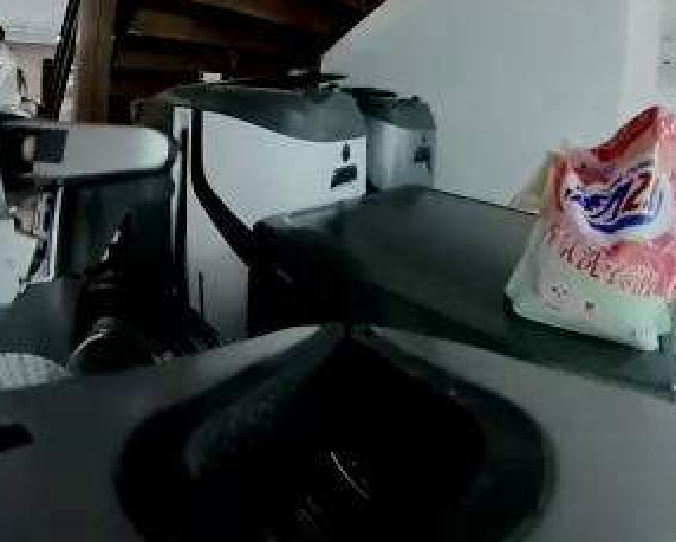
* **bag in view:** Yes
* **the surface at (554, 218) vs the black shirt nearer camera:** Not in the image
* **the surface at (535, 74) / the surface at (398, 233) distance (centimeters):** 133.2
